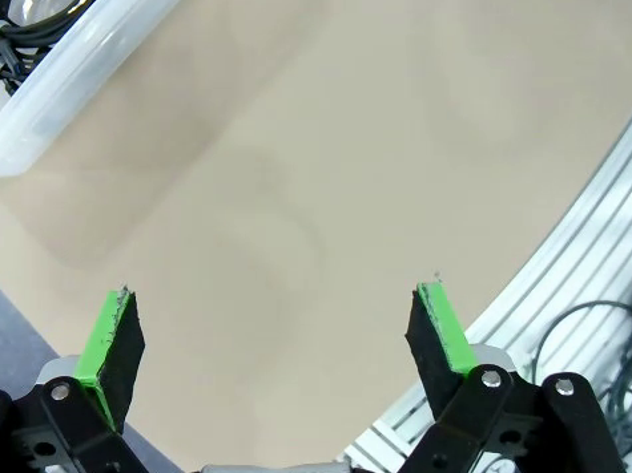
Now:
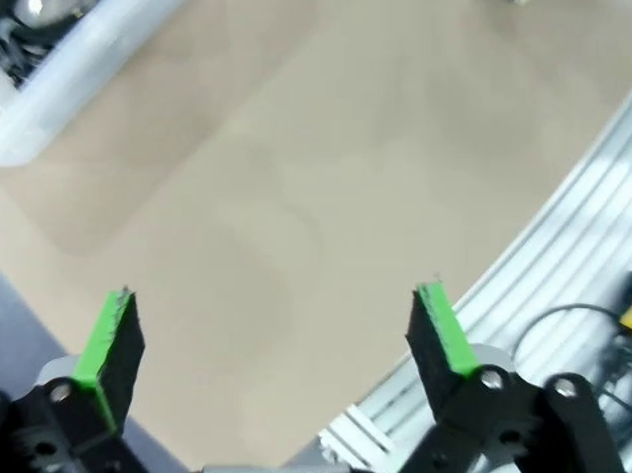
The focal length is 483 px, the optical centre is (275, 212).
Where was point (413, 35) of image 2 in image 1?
[428, 27]
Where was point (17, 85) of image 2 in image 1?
[9, 89]
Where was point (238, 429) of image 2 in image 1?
[255, 447]
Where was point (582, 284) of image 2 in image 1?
[603, 282]
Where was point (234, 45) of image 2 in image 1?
[240, 41]
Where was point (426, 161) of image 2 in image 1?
[447, 159]
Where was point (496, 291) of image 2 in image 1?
[516, 292]
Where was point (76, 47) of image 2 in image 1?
[71, 46]
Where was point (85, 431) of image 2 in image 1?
on the gripper
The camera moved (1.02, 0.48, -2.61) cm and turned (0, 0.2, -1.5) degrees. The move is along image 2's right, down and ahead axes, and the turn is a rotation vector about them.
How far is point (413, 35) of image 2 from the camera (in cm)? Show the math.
Same point in image 1: (428, 27)
Lens distortion: too large to triangulate
Estimated depth ≈ 41.0 cm
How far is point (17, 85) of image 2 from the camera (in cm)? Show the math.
Same point in image 1: (9, 89)
Lens distortion: too large to triangulate
Estimated depth ≈ 39.7 cm
